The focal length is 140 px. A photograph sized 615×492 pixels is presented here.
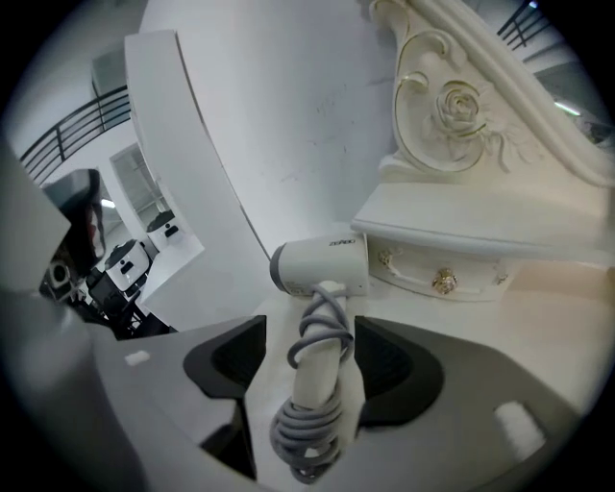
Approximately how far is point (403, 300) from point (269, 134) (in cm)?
44.1

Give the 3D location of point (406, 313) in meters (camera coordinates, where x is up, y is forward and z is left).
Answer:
(-0.077, 0.132, -0.109)

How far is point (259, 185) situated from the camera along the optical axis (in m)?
0.473

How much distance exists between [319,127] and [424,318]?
0.351m

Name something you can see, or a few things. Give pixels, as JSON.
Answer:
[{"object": "grey cord", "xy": [307, 433]}]

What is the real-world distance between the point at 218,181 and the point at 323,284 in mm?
650

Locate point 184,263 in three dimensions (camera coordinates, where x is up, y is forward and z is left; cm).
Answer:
(-8.2, 49.5, 51.0)

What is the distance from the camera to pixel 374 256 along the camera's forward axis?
16.0 centimetres

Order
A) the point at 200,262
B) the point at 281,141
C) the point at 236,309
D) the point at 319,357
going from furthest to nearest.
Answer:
the point at 236,309, the point at 200,262, the point at 281,141, the point at 319,357

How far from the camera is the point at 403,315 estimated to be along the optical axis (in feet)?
0.433

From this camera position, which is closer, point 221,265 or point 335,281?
point 335,281

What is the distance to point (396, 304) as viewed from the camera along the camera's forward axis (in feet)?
0.477

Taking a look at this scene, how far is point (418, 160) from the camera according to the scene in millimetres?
146

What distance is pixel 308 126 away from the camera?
0.252 meters

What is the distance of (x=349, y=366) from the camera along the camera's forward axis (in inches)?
4.38

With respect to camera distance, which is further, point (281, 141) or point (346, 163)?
point (281, 141)

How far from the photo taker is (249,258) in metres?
0.719

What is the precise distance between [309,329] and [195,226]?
0.619 m
